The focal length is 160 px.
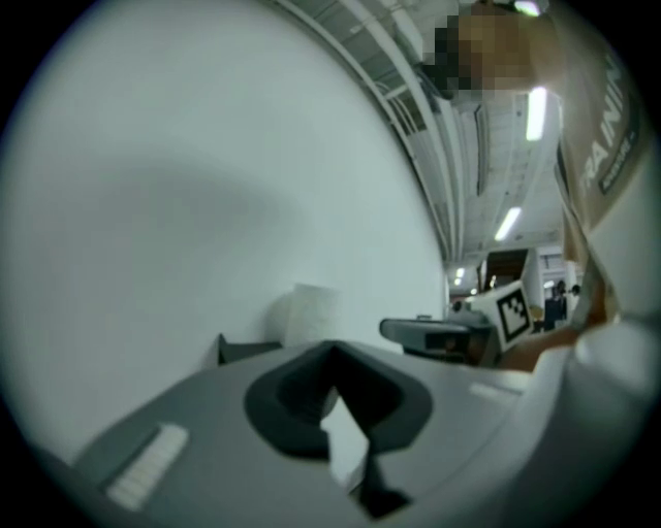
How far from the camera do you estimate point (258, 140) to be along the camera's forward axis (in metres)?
0.237

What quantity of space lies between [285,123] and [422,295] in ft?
4.600

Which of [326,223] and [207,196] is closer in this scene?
[207,196]

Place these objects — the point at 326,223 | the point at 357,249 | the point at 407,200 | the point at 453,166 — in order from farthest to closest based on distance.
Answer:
the point at 453,166 → the point at 407,200 → the point at 357,249 → the point at 326,223

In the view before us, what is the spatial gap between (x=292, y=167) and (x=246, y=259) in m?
0.219

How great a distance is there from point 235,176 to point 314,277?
23.6 centimetres

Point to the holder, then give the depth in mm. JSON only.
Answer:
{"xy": [249, 350], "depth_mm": 182}

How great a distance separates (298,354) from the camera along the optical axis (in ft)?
0.272

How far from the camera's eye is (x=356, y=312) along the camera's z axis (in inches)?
16.84

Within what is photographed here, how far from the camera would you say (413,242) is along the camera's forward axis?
1.051 meters

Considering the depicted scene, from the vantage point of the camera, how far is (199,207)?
171mm

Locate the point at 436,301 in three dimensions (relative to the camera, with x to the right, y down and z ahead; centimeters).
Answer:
(154.4, 57.0, 202.8)

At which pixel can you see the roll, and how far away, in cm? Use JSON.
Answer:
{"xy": [311, 315], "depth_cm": 20.7}

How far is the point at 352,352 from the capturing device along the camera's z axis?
0.290 feet

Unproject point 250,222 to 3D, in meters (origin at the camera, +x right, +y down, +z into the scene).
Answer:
(-0.130, -0.066, 0.227)

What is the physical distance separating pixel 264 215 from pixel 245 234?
5.1 cm

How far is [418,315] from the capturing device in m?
1.000

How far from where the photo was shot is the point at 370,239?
20.56 inches

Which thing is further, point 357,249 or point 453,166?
point 453,166
